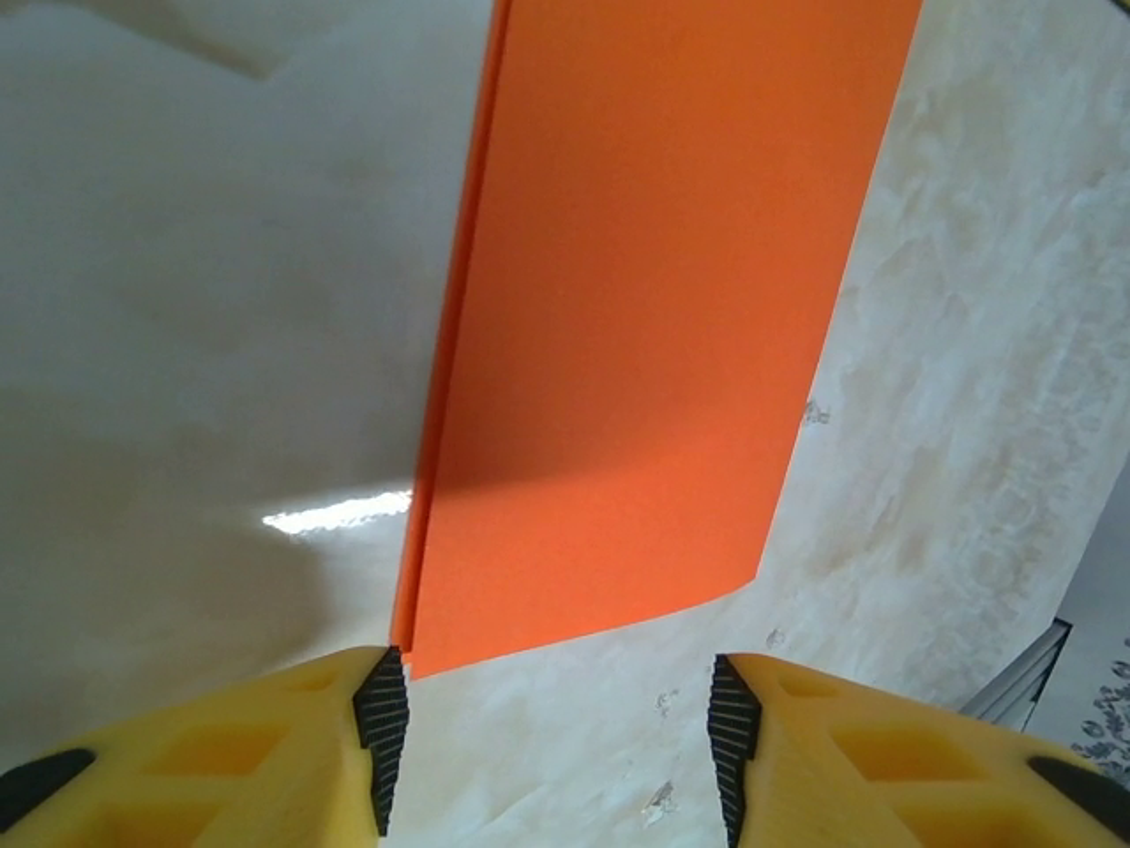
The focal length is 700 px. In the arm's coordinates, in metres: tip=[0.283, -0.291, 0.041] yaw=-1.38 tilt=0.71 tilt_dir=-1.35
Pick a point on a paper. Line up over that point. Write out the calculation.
Paper: pixel (654, 318)
Spot straight below the gripper: (451, 589)
Error right in the picture ≈ 0.042 m
Error up in the picture ≈ 0.038 m
Picture right, in the arm's axes = (cos(yaw), sin(yaw)) = (cos(-1.38), sin(-1.38)) = (0.190, -0.982)
Picture up, in the arm's axes = (-sin(yaw), cos(yaw)) = (0.982, 0.190)
Move = error right × picture right + error up × picture up = 0.042 × (0.190, -0.982) + 0.038 × (0.982, 0.190) = (0.045, -0.034) m
New position = tip + move = (0.283, -0.291) + (0.045, -0.034) = (0.328, -0.325) m
Length of the move = √(0.045² + (-0.034)²) = 0.056 m
Lined up before the move (within 0.02 m)? 0.056 ≥ 0.02, so no
